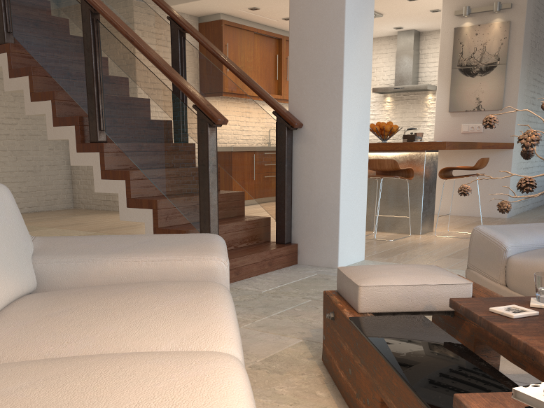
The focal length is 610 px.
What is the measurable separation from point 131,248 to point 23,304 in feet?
1.83

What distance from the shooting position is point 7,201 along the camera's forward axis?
81.8 inches

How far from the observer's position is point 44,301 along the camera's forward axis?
177cm

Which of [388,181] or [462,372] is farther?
[388,181]

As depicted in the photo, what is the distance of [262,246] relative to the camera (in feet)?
14.9

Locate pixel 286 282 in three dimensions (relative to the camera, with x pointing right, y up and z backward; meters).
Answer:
(0.09, -0.52, -4.04)

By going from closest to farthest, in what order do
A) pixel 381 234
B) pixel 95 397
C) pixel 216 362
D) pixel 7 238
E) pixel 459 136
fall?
1. pixel 95 397
2. pixel 216 362
3. pixel 7 238
4. pixel 381 234
5. pixel 459 136

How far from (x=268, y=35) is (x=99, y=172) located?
6593 millimetres

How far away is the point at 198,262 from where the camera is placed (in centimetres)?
218

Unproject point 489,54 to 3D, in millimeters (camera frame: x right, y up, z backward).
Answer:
(2626, 1775, -7929)

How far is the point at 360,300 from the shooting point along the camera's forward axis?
6.85 ft

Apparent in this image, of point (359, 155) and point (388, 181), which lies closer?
point (359, 155)

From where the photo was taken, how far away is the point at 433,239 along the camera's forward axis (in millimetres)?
6024

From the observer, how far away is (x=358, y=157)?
468cm

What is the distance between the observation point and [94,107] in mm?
4394

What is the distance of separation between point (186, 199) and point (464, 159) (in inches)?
203

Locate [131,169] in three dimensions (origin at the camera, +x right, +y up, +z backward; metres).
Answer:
(-1.02, 0.25, -4.47)

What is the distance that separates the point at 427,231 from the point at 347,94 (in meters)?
2.53

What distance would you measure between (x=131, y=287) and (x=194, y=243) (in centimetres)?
48

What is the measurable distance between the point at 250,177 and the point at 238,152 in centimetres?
22

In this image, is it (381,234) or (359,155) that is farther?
(381,234)

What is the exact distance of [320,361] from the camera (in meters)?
2.47

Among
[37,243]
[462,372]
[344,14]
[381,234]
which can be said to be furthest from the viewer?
[381,234]
